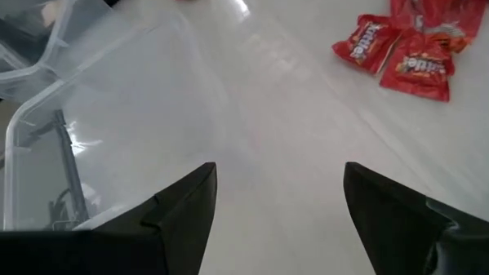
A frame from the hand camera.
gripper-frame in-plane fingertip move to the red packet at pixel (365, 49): 12.3 cm right and 3.3 cm up
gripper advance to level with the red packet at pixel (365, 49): 25.3 cm
